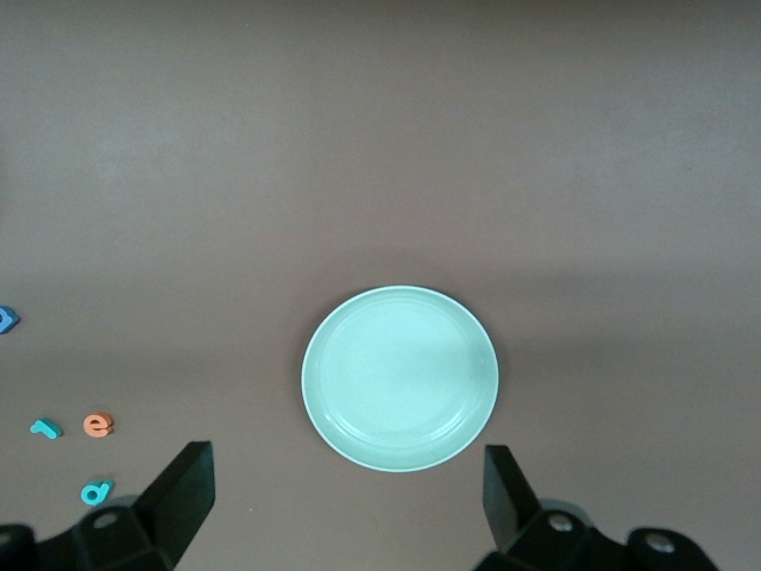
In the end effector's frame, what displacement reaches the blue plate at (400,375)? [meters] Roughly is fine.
right: 0.03, then down: 0.07, then forward: 0.31
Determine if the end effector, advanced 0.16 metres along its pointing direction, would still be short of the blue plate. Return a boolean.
true
